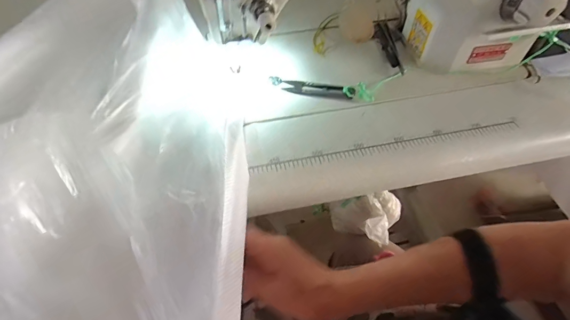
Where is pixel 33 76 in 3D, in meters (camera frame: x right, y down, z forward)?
(-0.283, -0.095, 0.386)

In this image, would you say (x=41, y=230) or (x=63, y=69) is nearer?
(x=41, y=230)

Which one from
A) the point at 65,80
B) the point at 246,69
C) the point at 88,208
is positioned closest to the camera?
the point at 88,208

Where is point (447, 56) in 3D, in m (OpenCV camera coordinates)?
(0.210, -0.133, 0.444)

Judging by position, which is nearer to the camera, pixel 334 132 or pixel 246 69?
pixel 334 132

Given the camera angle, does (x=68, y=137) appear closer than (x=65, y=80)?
Yes

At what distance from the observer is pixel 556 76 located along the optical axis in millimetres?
442

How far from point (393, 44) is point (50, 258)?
0.47m

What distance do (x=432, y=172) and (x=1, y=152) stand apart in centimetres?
41.5

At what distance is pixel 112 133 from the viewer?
1.143 ft

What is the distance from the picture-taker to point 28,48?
0.40 m

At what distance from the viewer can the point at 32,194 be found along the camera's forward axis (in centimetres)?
27.0

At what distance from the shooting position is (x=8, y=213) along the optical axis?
10.04 inches

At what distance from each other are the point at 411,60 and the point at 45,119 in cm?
44.1

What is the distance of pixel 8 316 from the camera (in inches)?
9.19

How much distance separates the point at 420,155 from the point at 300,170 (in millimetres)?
142

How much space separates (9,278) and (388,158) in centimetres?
35.6

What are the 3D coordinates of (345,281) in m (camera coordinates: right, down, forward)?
(0.055, 0.110, 0.312)

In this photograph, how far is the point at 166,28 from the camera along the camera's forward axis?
44.2cm

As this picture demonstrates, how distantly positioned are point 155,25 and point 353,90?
0.26 m

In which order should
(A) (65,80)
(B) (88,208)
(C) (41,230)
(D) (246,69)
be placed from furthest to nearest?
(D) (246,69) > (A) (65,80) > (B) (88,208) > (C) (41,230)

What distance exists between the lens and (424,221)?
95.1cm

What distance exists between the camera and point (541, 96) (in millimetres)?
435
